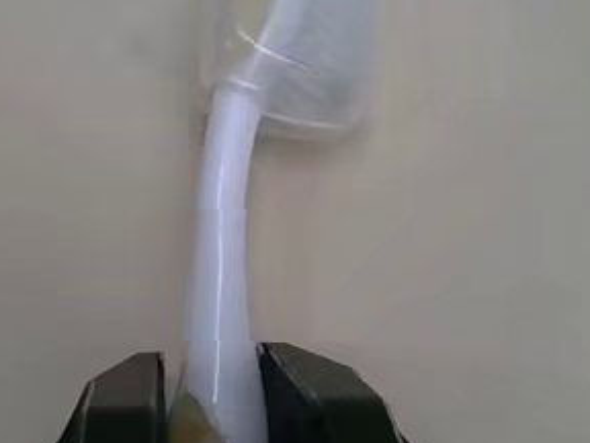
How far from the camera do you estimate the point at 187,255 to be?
0.111m

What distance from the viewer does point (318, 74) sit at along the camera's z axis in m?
0.108

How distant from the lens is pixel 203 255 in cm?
9.6

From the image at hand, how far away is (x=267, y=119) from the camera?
0.107 meters

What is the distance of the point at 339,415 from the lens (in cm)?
7.2

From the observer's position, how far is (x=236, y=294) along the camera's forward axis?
0.094 metres

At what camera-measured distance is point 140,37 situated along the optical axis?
12.7cm

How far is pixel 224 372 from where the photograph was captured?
3.42 inches
